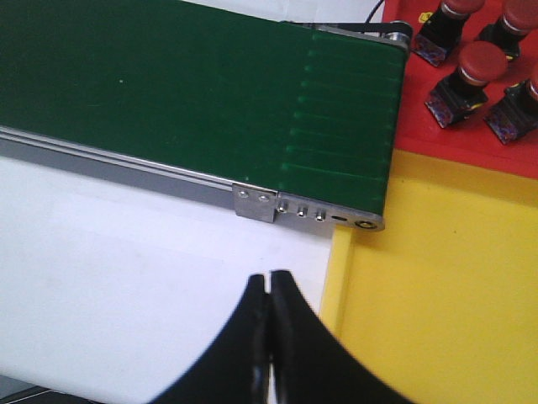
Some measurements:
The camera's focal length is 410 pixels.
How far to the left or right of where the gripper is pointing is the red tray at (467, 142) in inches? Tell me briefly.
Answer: Best guess: 7.2 inches to the right.
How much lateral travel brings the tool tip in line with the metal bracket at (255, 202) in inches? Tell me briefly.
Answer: Just about 0.5 inches to the left.
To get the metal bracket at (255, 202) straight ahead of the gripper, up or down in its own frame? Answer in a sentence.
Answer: Move down.
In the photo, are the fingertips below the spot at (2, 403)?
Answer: No.
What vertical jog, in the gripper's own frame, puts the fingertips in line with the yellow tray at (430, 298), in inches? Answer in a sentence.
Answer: It's 5.1 inches down.
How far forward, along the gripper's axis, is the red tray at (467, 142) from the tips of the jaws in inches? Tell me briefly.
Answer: Looks like 11.2 inches.
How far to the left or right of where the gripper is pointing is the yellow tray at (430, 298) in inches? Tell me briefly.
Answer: 5.1 inches to the right, more or less.
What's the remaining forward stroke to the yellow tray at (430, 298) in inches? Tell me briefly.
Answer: 7.5 inches forward.
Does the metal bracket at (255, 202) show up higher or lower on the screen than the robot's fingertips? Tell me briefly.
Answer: The metal bracket at (255, 202) is higher in the image.
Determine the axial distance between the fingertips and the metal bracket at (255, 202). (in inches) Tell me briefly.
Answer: Around 7.7 inches forward.
